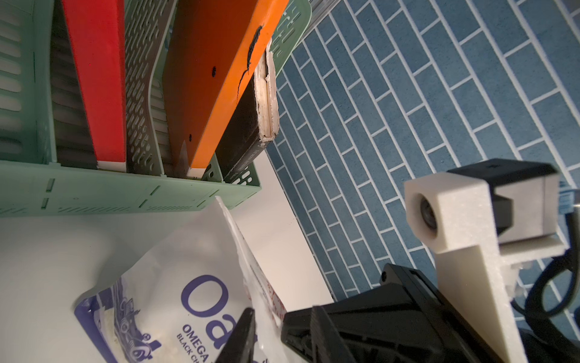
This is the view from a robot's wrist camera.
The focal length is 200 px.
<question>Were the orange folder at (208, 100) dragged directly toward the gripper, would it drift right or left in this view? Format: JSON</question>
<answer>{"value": "right"}</answer>
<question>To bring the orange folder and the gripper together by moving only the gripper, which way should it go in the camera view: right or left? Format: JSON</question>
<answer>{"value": "left"}</answer>
